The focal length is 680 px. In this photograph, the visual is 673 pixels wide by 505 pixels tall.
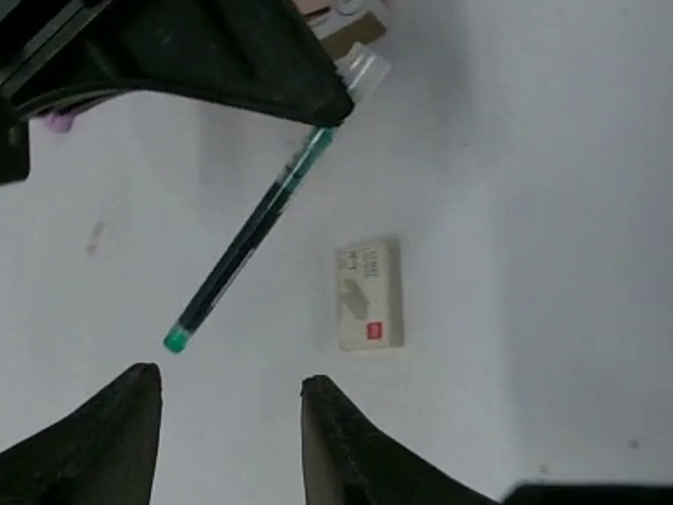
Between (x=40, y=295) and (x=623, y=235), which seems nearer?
(x=623, y=235)

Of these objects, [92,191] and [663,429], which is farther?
[92,191]

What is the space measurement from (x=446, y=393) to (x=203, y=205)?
0.198 meters

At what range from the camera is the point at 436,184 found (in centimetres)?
36.6

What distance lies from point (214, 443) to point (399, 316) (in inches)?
5.54

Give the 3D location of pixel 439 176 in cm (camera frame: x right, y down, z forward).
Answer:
(5.2, -3.9, 36.6)

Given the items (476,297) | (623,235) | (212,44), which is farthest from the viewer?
(476,297)

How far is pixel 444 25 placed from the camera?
0.381 metres

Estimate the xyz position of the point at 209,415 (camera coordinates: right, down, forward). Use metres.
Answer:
(-0.078, 0.100, 0.406)

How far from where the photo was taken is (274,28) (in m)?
0.233

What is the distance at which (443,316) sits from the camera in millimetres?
350

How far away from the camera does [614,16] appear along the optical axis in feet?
1.117

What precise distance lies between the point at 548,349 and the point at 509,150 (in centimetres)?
10.0

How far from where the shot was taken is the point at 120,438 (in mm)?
104

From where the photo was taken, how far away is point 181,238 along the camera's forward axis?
0.443 m

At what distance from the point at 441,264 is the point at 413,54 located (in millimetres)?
118

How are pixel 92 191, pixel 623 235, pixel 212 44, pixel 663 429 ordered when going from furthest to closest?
pixel 92 191 → pixel 623 235 → pixel 663 429 → pixel 212 44

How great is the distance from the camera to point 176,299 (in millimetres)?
436

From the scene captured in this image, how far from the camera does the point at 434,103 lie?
14.80 inches

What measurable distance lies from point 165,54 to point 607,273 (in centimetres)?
21.2

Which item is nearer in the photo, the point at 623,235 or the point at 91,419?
the point at 91,419

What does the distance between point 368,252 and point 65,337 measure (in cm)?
25.5

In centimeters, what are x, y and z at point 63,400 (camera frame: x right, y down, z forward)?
(-19.8, 10.7, 47.0)
